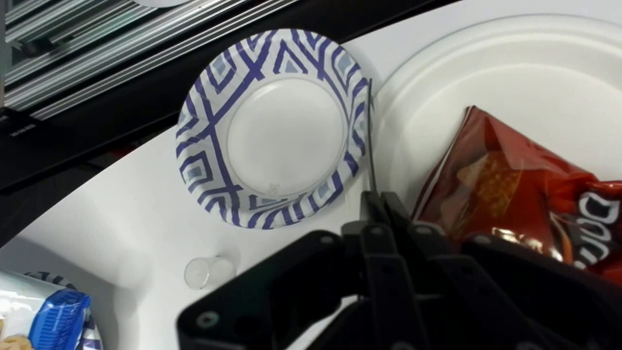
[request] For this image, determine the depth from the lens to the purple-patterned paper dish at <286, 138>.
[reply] around 285 mm
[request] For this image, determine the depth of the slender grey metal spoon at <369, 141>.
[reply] around 224 mm
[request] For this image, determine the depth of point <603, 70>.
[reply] around 226 mm
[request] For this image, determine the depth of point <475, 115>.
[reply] around 231 mm
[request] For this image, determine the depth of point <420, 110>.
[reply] around 258 mm
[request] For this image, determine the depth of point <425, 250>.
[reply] around 116 mm
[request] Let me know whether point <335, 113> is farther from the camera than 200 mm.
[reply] yes
